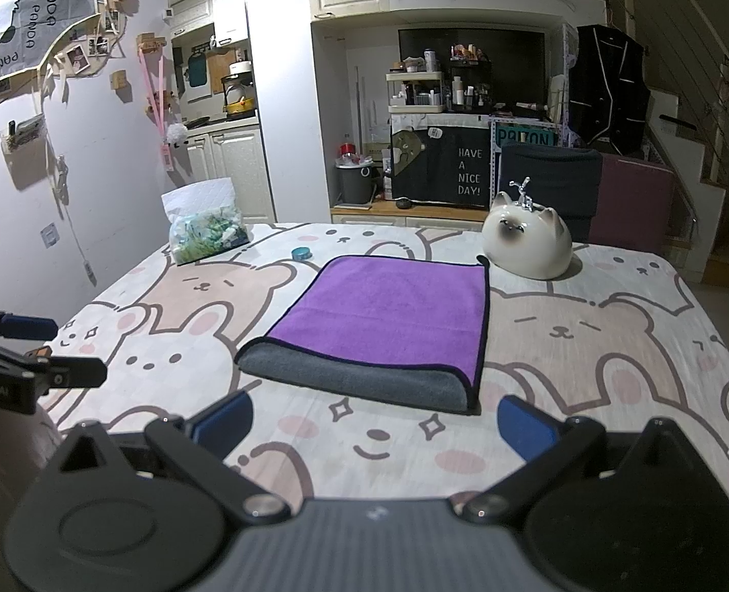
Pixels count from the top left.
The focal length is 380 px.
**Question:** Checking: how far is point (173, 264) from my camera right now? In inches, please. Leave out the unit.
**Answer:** 30.9

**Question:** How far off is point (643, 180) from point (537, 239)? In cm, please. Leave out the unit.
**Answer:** 156.5

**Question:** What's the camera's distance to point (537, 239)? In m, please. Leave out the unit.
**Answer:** 0.574

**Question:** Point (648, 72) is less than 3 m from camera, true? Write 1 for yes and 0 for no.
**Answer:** 1

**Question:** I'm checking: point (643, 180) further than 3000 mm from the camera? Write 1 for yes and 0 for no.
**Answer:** 0

